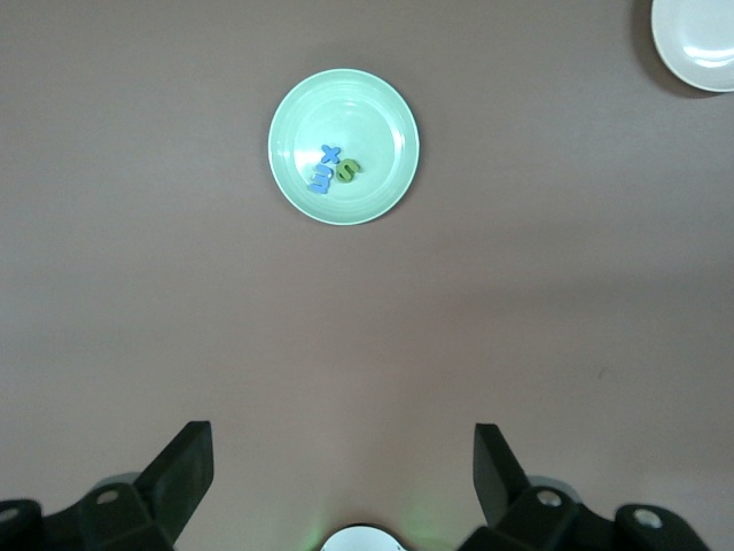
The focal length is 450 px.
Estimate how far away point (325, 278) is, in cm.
64.8
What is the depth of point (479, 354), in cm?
66.2
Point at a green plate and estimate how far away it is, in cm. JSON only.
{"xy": [380, 115], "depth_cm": 59.3}
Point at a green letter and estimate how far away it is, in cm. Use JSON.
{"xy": [349, 170], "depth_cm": 60.5}
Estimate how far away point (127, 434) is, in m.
0.715
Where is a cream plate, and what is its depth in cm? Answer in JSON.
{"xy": [700, 46], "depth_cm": 55.9}
